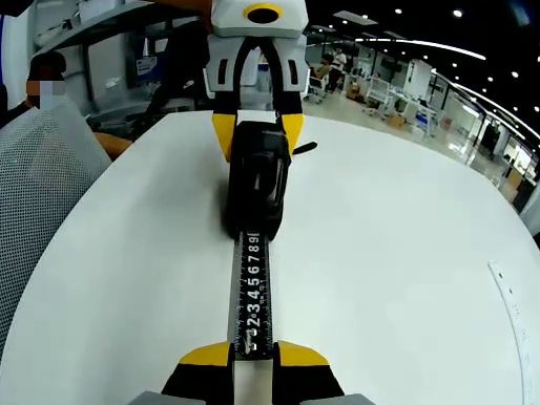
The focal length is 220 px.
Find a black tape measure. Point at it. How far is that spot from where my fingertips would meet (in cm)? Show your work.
Where the fingertips would meet: pixel (262, 335), depth ≈ 12.5 cm
Black tape measure: pixel (253, 339), depth ≈ 12.4 cm
Forward = object depth - fingertip depth = 12.4 - 12.5 = -0.1 cm
Right of the fingertips ≈ -0.5 cm
Down from the fingertips ≈ 0.2 cm
Total distance = √(forward² + right² + down²) = √((-0.1)² + (-0.5)² + 0.2²) = 0.5 cm
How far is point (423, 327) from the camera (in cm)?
13.6
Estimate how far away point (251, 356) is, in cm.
11.7
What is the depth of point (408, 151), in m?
0.420
